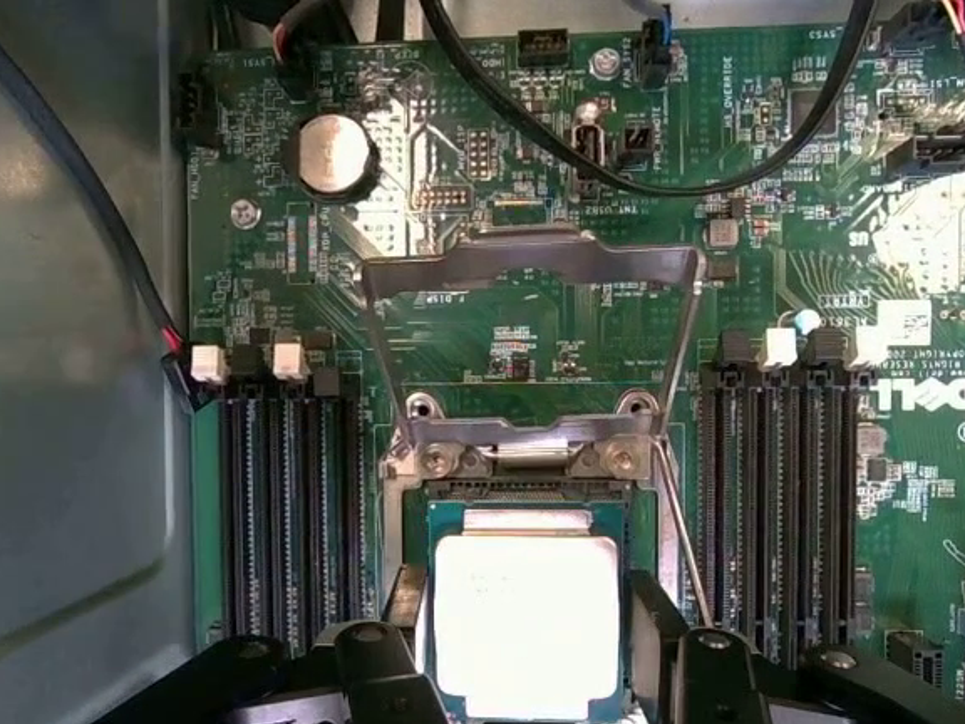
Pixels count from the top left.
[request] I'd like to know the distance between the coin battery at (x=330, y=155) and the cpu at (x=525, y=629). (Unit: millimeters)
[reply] 126
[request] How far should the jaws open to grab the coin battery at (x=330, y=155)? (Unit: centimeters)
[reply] 2
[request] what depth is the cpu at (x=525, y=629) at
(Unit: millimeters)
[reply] 141
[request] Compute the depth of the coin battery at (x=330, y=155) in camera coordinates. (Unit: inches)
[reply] 7
